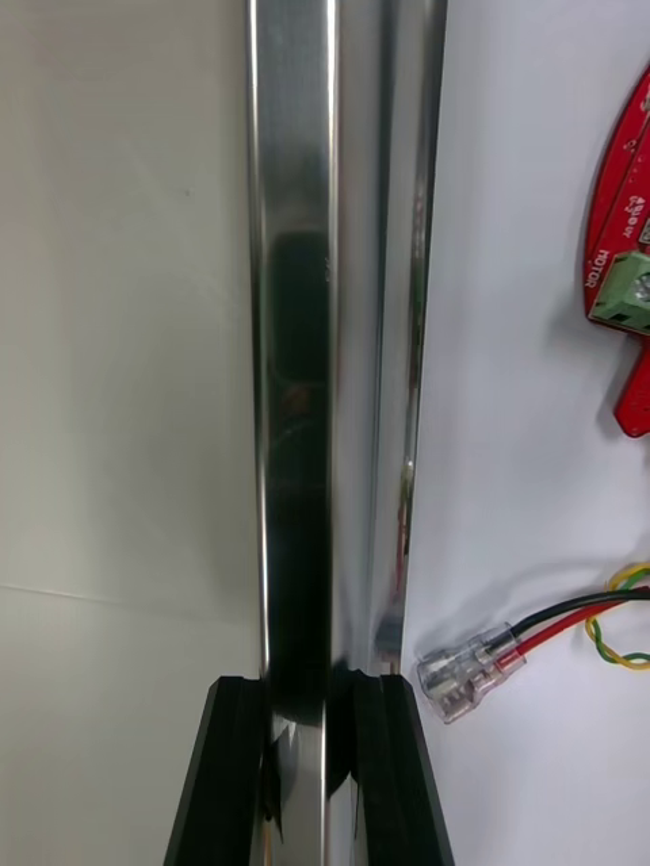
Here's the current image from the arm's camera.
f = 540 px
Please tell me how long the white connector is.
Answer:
0.023 m
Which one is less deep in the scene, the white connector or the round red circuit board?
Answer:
the round red circuit board
